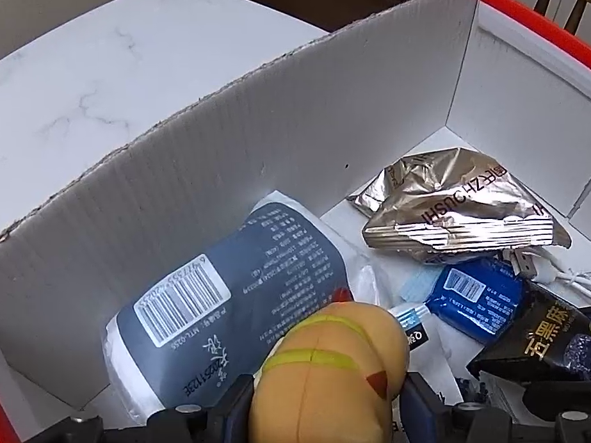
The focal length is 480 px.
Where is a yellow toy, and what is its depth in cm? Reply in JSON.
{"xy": [328, 402], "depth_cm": 12.1}
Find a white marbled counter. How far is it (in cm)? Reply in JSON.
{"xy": [14, 120], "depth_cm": 30.6}
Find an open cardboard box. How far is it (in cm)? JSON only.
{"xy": [232, 178], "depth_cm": 18.5}
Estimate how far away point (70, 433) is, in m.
0.09
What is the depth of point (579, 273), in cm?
24.7
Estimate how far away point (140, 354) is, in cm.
15.4
